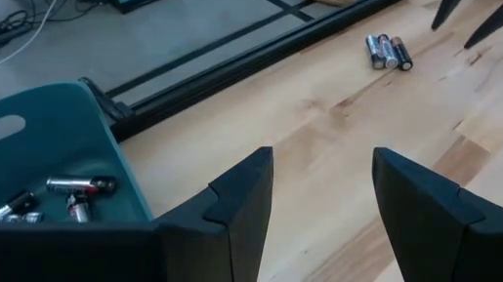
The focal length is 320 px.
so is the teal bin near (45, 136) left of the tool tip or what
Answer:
Yes.
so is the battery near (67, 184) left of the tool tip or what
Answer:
Yes.
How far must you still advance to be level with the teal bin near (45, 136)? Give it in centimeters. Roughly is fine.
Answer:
12 centimeters.
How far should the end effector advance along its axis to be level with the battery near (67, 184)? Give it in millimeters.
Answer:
111 millimeters.
